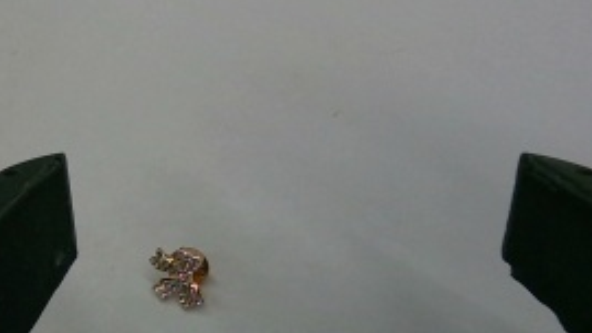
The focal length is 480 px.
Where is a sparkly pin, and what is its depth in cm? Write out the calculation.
Pixel: (185, 266)
Edge pixels: (178, 250), (178, 301)
Apparent size = 301 - 250 = 51 px
Actual size ≈ 1.3 cm
Distance from the camera = focal length × actual size / apparent size = 480 × 1.3 / 51 = 12.2 cm
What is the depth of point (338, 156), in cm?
15.1
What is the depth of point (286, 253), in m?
0.132
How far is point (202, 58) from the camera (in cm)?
18.0
